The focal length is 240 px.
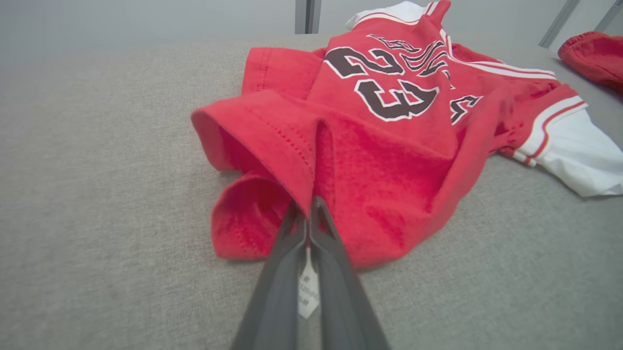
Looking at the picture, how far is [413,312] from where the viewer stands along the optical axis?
0.380 ft

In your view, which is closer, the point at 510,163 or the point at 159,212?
the point at 159,212

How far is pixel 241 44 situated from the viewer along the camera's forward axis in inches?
11.80

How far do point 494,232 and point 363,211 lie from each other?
9.0 centimetres

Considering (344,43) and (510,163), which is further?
(344,43)

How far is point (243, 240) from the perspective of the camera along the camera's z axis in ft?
0.380

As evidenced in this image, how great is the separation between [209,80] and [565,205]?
1.025 feet

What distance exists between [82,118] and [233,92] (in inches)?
4.64

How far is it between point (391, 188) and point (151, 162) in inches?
5.96

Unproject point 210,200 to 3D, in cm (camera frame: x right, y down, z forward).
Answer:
(-5.9, 0.9, 13.7)

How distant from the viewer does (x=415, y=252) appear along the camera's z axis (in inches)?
5.22

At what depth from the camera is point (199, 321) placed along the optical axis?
103 millimetres

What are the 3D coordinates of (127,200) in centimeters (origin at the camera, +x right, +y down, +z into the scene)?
(-10.5, 0.8, 13.3)

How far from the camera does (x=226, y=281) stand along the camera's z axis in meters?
0.114

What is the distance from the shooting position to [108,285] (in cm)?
10.6

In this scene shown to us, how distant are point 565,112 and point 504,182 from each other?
4.86 inches

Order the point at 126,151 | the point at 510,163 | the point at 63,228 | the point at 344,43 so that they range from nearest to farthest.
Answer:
the point at 63,228, the point at 126,151, the point at 510,163, the point at 344,43

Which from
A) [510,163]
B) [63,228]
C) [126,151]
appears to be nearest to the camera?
[63,228]

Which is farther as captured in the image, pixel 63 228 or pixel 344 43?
pixel 344 43

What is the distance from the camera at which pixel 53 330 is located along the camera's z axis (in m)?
0.094

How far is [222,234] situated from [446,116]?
0.161 m

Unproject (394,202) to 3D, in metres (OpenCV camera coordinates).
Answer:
(0.046, 0.010, 0.132)

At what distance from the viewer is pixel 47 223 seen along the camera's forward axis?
0.120 m
